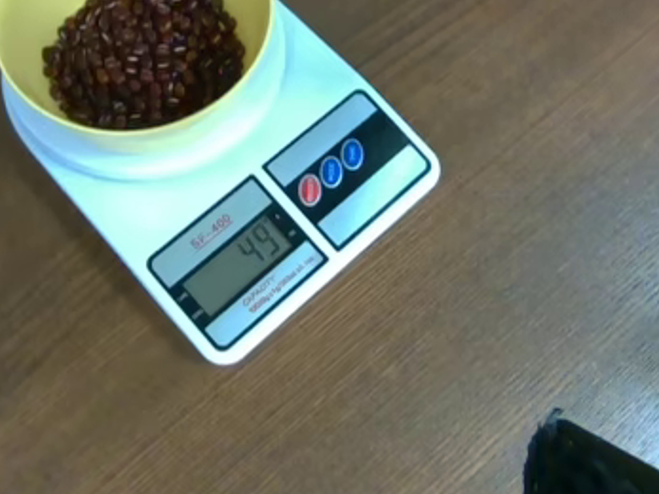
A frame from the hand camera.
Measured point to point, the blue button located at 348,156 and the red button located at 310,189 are 1 inch apart.
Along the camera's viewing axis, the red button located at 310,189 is 12 inches out.
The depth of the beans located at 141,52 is 11 inches.
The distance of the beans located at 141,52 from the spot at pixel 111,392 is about 6 inches.
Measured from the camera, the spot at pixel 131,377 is 11 inches away.
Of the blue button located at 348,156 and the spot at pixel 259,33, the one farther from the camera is the blue button located at 348,156.
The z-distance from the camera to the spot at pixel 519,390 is 12 inches.
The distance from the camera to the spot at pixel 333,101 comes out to 12 inches.
